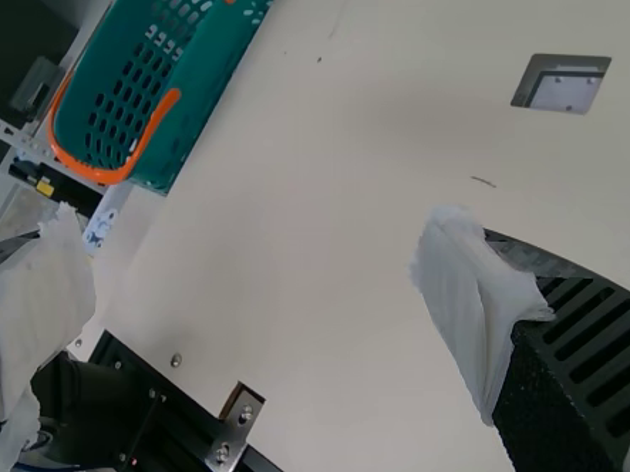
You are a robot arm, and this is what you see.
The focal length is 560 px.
Between the surface at [366, 434] and the surface at [218, 435], the one that lies farther from the camera is the surface at [218, 435].
The 3D distance between the surface at [218, 435] and the surface at [381, 437] comes to 17 cm.
The range from the camera to the surface at [619, 420] is 6 cm.
The surface at [579, 248] sits 40 cm from the camera.
